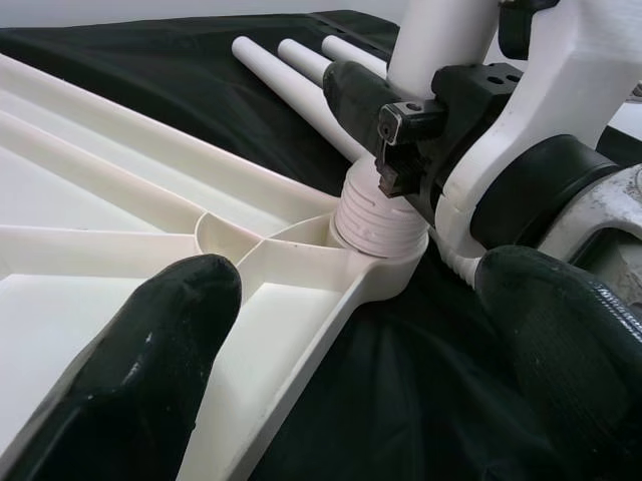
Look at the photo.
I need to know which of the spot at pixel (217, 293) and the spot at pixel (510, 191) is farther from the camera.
spot at pixel (510, 191)

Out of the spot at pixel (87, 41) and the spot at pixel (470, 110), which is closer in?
spot at pixel (470, 110)

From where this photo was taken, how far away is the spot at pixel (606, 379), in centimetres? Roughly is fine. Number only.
6

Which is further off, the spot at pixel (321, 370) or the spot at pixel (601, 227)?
spot at pixel (321, 370)

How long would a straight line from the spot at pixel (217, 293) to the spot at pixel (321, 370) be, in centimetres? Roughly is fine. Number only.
11

